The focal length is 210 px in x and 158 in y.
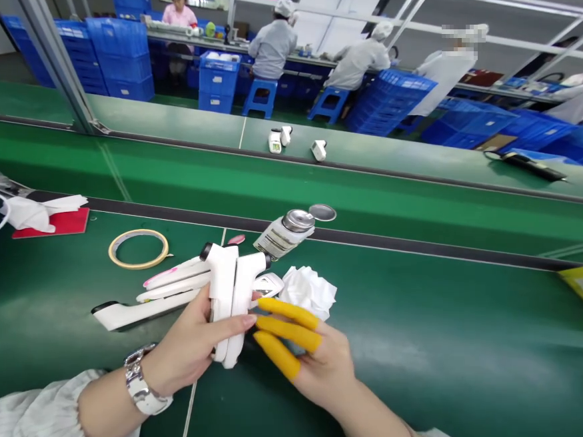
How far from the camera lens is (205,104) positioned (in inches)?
89.75

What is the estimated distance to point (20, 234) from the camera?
217 millimetres

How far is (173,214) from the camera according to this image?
1.139ft

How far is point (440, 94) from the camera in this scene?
3.035 metres

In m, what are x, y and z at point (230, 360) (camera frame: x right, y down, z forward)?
(-0.058, 0.180, 0.191)

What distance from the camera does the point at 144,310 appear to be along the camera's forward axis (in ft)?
0.695

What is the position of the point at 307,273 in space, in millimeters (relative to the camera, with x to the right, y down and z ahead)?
(21, 120, 366)

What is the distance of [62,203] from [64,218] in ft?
0.141

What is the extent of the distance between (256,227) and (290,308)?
20.2cm

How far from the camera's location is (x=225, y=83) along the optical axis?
82.36 inches

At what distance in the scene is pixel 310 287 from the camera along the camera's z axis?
328 millimetres

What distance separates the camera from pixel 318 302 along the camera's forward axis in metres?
0.336

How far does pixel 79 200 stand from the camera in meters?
0.288

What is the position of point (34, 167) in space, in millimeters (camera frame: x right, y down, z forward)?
(-750, -207, 419)
